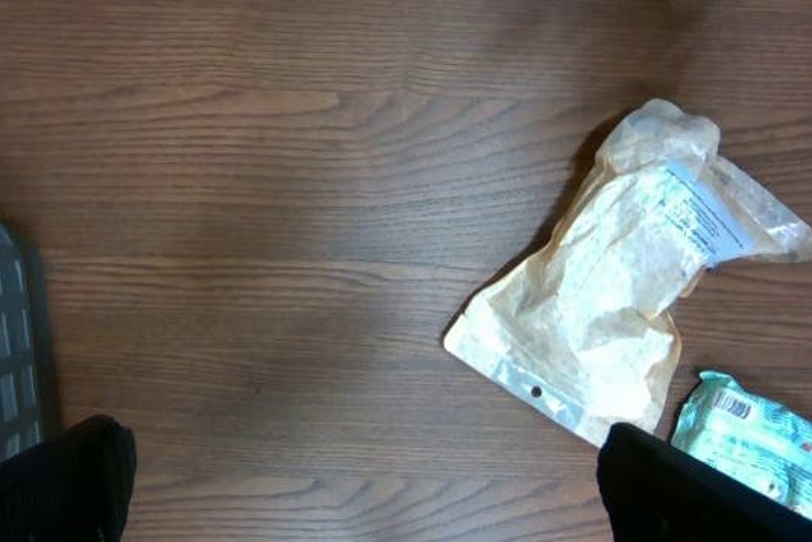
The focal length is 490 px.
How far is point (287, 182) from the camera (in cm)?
36.1
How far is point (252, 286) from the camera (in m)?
0.363
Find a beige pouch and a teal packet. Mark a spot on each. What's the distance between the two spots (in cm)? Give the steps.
Beige pouch: pixel (563, 331), depth ≈ 33.1 cm
Teal packet: pixel (742, 434), depth ≈ 34.8 cm
Difference in the image plane ≈ 15.6 cm
Depth difference = 34.8 - 33.1 = 1.7 cm
Total distance = √(difference in the image plane² + depth difference²) = √(15.6² + 1.7²) = 15.7 cm
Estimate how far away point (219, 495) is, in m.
0.366
